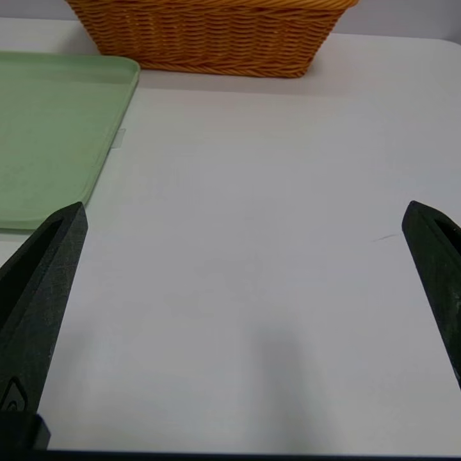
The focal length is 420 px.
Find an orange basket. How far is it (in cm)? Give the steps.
Position in the image: (237, 37)
Edge pixels: (92, 38), (325, 38)
Size in pixels = 325 - 92 = 233 px
Real size ≈ 23.6 cm
Depth = focal length * real size / size in pixels = 420 * 23.6 / 233 = 42.5 cm
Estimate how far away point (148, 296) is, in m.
0.23
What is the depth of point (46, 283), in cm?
8.8
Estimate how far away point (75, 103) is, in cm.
38.8
